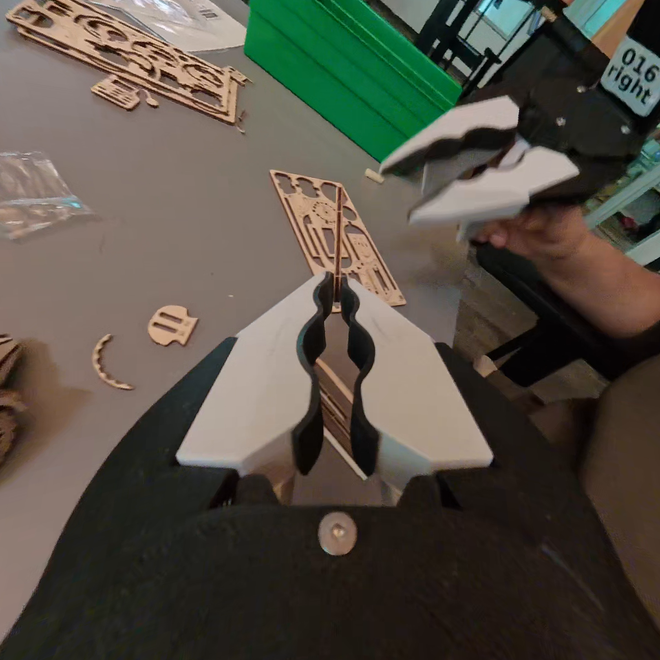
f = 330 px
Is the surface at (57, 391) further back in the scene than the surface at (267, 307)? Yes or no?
No
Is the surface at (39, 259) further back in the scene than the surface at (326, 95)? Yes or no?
No
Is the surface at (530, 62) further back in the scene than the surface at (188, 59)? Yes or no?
Yes
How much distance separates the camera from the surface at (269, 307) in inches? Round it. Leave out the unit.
9
